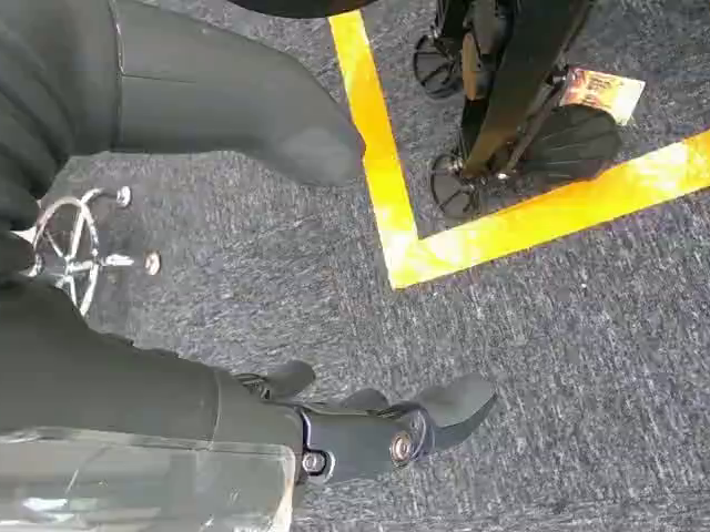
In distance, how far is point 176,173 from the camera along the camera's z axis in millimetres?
963

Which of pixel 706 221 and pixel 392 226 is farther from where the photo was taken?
pixel 392 226

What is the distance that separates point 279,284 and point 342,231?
0.144 meters

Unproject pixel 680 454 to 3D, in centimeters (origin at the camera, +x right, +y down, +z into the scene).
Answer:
(34.0, 19.8, 48.8)

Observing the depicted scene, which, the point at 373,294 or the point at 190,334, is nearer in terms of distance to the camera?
the point at 373,294

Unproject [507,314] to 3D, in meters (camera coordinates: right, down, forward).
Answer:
(0.191, 0.060, 0.596)

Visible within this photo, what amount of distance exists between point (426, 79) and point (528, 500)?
0.573 meters

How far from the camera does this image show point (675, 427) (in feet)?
1.618

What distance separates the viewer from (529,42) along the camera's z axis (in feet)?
1.136

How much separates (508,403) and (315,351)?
29.7 cm

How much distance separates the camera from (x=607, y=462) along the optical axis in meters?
0.521

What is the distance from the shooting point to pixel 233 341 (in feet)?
2.723

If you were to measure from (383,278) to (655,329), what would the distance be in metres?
0.343

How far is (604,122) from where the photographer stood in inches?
21.60

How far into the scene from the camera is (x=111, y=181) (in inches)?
42.19

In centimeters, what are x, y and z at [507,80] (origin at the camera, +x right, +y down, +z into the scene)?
(12.4, -15.2, 38.9)

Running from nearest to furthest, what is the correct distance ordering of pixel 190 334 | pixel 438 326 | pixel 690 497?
pixel 690 497
pixel 438 326
pixel 190 334

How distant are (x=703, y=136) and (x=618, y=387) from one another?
29.0 centimetres

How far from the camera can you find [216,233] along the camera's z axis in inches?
34.83

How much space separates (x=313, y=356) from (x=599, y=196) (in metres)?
0.454

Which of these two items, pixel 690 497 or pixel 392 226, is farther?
pixel 392 226

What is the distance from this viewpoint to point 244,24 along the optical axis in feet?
3.033

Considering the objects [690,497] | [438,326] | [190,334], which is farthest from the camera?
[190,334]
